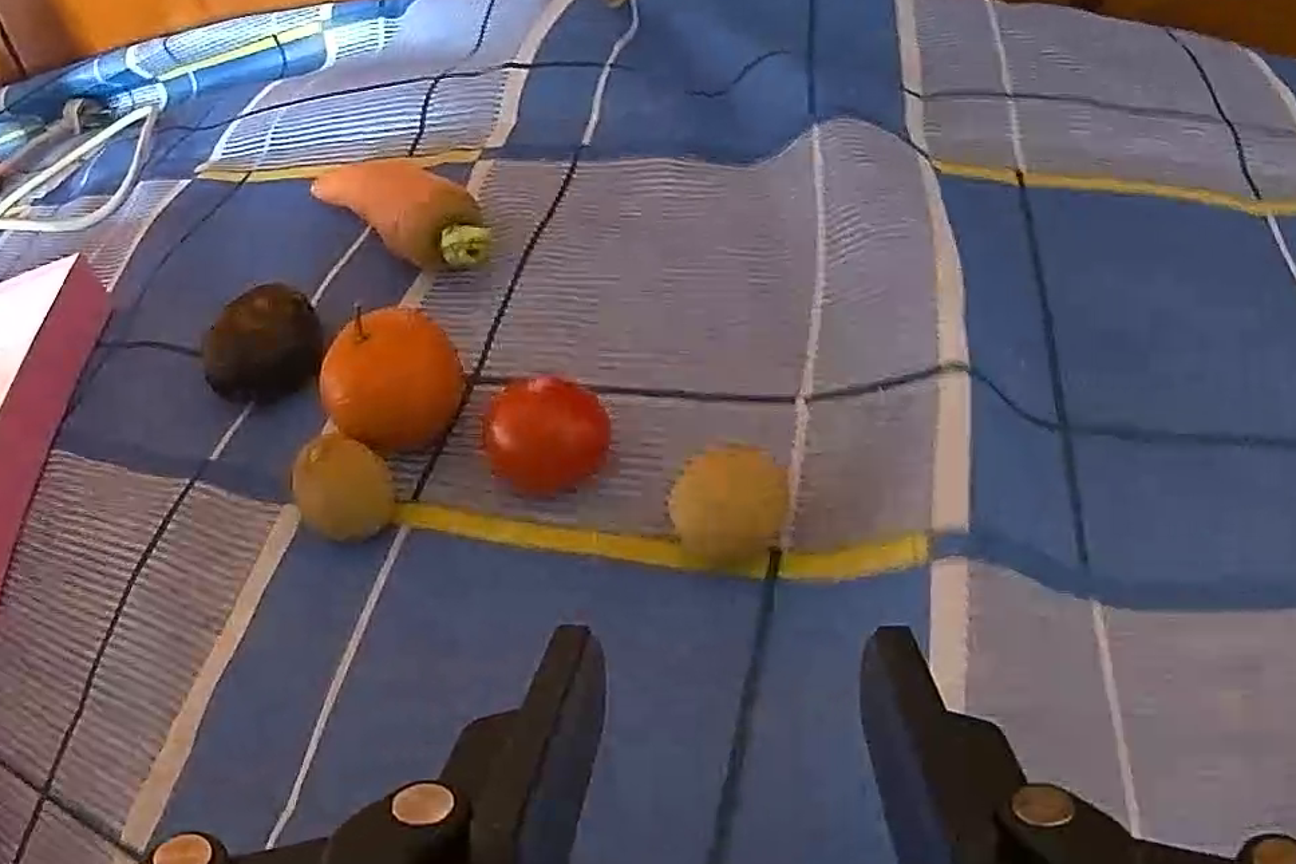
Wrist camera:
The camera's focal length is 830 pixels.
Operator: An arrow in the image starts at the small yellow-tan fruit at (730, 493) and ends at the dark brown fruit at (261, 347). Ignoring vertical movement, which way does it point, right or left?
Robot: left
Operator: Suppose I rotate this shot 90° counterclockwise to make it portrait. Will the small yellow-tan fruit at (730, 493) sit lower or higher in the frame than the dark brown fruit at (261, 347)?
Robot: higher
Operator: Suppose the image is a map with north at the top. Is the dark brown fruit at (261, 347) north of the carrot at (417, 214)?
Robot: no
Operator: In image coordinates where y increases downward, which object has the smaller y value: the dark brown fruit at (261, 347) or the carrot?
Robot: the carrot
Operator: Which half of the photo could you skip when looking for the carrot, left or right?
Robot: right
